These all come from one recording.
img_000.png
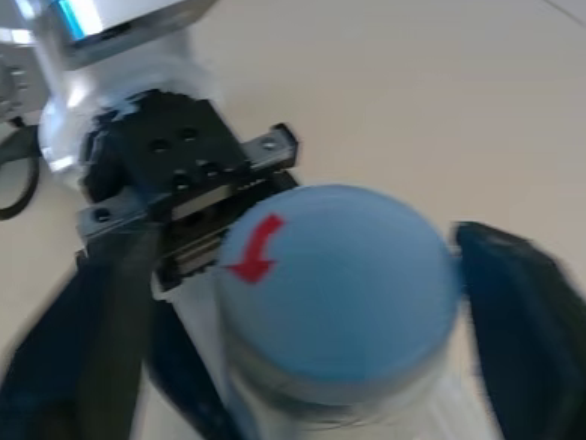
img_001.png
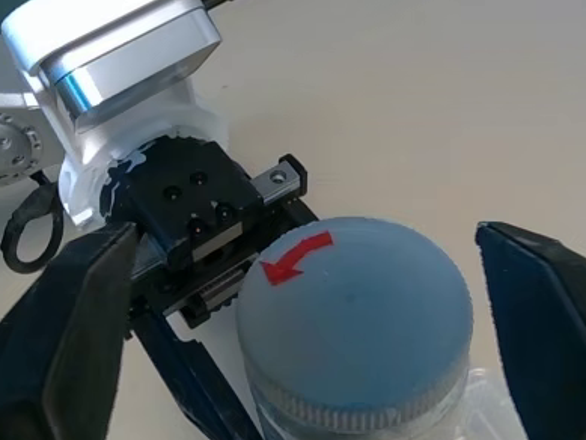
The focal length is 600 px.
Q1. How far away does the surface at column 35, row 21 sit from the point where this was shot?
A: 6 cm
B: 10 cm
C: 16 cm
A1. C

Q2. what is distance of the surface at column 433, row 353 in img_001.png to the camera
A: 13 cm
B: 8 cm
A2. A

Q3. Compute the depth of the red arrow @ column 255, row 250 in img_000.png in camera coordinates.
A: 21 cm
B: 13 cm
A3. B

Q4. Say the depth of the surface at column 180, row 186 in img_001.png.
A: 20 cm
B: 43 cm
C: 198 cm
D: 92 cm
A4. A

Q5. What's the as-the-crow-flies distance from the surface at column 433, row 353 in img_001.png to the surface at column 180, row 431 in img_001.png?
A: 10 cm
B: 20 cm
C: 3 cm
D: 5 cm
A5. B

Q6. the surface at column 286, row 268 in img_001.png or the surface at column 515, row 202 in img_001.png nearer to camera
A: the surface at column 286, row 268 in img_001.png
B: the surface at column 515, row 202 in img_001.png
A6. A

